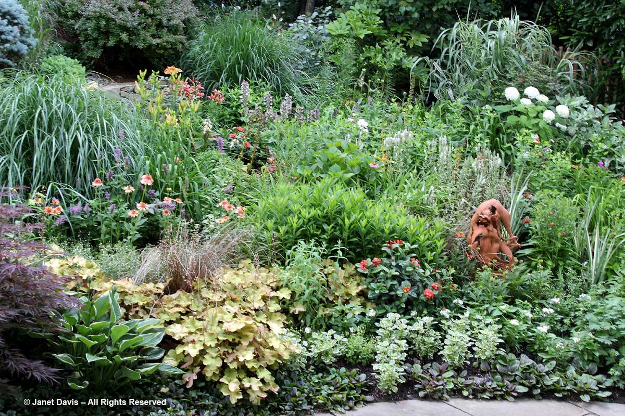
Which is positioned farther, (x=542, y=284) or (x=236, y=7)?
(x=236, y=7)

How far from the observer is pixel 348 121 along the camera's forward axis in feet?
20.3

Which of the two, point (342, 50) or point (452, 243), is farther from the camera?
point (342, 50)

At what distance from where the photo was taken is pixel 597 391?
11.8 feet

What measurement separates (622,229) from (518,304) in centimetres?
134

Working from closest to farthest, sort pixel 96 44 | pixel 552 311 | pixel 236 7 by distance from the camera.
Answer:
pixel 552 311
pixel 96 44
pixel 236 7

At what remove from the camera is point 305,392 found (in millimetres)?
3375

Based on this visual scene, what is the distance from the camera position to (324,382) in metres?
3.50

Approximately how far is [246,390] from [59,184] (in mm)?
2585

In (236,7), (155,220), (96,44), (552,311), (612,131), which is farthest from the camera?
(236,7)

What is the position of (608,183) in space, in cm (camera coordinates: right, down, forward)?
(290, -24, 553)

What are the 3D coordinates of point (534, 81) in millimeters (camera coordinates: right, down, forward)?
(2768, -1580, 7023)

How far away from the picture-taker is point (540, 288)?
14.2ft

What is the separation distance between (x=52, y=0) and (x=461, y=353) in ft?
24.0

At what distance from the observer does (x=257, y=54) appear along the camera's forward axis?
769cm

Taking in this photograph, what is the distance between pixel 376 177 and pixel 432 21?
4.41m

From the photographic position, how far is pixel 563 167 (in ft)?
18.2

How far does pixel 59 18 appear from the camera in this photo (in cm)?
777

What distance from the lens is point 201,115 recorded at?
262 inches

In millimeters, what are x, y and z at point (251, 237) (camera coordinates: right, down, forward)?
(-473, 227, 4355)

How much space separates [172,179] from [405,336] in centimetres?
250

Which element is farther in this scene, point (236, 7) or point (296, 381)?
point (236, 7)

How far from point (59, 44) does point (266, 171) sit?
4.14 m
